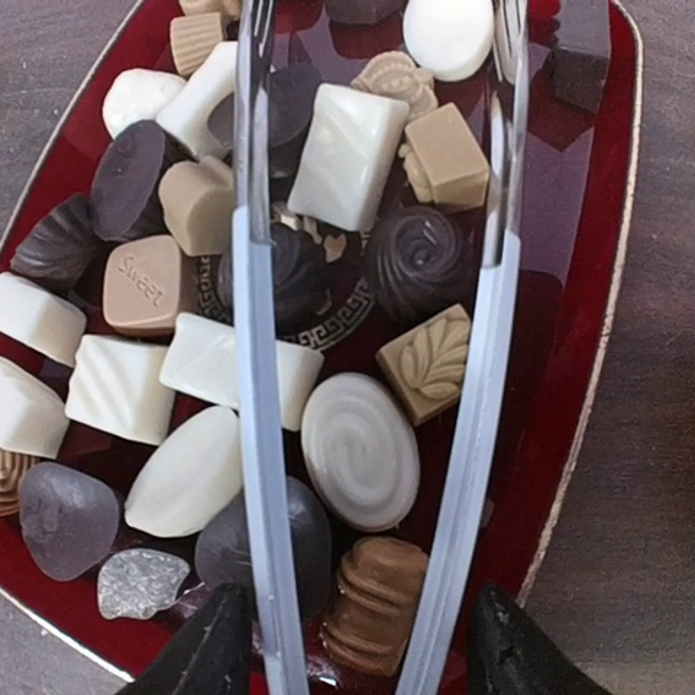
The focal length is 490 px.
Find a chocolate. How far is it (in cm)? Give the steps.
Position in the image: (417, 257)
Edges: (392, 212), (441, 309)
Size in pixels = sqrt((441 - 392)^2 + (309 - 212)^2) = 109 px
Physical size ≈ 2.5 cm
Distance from the camera = focal length * physical size / size in pixels = 490 * 2.5 / 109 = 11.2 cm
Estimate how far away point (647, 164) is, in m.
0.125
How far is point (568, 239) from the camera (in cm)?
12.3
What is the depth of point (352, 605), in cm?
9.5
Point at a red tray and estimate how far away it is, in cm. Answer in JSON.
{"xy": [581, 155], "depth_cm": 12.7}
